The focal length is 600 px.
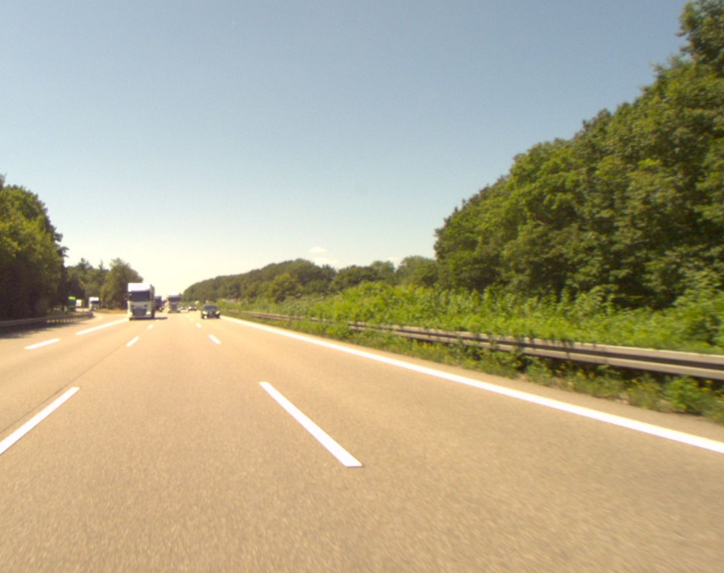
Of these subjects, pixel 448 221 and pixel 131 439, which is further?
pixel 448 221

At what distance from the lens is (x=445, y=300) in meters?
19.5

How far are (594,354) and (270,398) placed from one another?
5178mm

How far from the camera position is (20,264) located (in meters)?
42.1

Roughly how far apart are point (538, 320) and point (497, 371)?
7.74 ft

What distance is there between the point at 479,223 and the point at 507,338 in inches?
2210

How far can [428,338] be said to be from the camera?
17591mm

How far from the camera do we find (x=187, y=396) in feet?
33.5

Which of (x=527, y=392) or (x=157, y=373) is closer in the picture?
(x=527, y=392)

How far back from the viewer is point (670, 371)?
391 inches

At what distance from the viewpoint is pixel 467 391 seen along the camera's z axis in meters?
11.6

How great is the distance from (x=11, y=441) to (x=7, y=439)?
10 centimetres

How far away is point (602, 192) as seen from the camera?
5496cm

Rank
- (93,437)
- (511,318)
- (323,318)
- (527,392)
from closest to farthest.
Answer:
1. (93,437)
2. (527,392)
3. (511,318)
4. (323,318)

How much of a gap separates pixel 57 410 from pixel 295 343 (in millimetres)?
14277

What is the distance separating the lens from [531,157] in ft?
209

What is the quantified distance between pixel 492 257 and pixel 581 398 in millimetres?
74643

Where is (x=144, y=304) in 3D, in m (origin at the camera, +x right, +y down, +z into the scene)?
(-22.83, 1.80, 60.06)

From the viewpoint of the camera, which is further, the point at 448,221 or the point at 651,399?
the point at 448,221

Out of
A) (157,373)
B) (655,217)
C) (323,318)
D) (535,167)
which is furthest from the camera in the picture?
(535,167)

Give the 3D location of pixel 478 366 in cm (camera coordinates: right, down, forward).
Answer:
(234, 184, 1516)

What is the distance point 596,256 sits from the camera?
177ft

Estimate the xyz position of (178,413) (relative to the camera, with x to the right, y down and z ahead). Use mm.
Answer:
(-2757, 1912, 8661)
